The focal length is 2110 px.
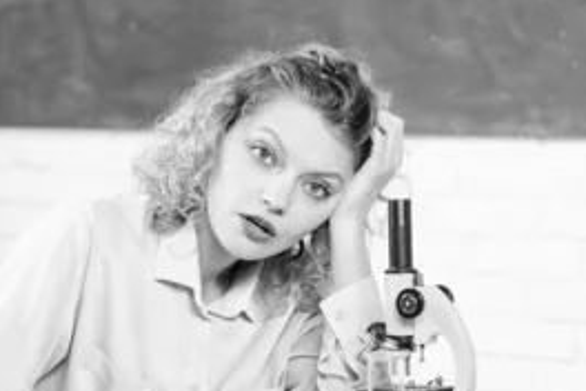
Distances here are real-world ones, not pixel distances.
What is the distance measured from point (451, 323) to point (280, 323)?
381 mm

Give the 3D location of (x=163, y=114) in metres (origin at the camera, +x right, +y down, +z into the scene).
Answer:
(-0.28, -0.17, 4.53)

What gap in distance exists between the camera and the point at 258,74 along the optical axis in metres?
3.06

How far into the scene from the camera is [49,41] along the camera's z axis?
15.6ft

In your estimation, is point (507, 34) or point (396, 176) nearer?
point (396, 176)

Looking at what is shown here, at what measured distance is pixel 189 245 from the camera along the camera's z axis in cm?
310

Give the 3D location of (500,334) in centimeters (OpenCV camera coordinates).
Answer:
(39, 26, 398)

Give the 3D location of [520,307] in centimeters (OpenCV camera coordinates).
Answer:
(42, 21, 395)

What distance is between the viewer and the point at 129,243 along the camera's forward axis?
3.10 meters

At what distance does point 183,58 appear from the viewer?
449cm

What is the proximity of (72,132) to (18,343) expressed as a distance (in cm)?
179

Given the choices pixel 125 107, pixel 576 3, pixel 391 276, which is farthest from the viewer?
pixel 125 107

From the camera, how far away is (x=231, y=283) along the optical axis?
3142 millimetres

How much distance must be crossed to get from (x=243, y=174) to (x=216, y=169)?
8 cm

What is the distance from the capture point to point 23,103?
4.82m

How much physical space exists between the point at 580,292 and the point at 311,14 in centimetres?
82

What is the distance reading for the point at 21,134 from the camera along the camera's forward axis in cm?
482

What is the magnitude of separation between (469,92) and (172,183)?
40.9 inches

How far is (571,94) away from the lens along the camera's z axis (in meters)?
3.85

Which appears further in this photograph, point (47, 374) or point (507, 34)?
point (507, 34)

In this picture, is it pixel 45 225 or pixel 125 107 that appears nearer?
pixel 45 225

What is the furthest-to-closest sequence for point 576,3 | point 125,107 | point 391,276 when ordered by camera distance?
point 125,107
point 576,3
point 391,276

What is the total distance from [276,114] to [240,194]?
0.13 m
